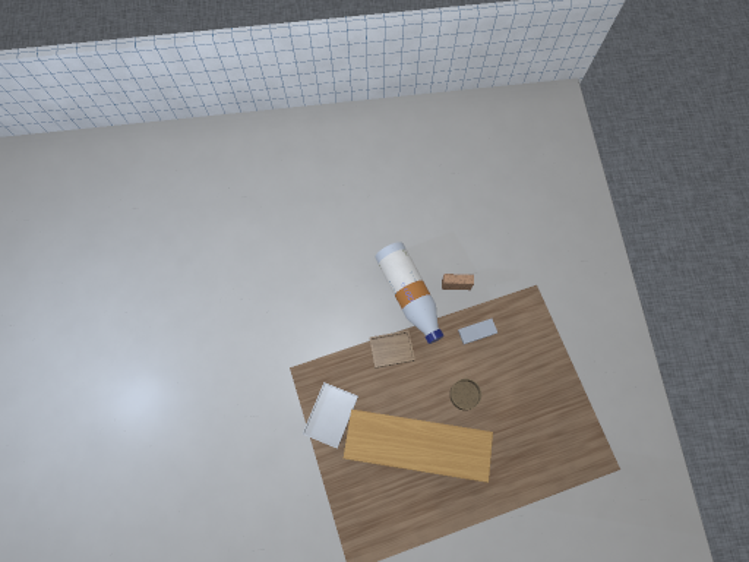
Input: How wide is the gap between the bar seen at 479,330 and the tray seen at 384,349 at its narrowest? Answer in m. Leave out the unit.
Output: 0.085
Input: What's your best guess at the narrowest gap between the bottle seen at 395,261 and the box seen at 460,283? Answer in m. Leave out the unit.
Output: 0.029
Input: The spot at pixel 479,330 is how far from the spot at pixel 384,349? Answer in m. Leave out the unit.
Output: 0.167
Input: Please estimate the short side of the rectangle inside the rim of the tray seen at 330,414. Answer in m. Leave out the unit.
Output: 0.058
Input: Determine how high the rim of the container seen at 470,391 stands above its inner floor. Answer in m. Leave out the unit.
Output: 0.016
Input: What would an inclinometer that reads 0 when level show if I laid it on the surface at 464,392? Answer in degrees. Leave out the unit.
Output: 0
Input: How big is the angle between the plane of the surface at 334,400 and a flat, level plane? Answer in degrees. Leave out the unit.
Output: 0
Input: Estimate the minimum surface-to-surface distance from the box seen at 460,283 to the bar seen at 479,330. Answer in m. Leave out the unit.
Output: 0.061
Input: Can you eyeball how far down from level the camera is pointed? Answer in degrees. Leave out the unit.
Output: 72
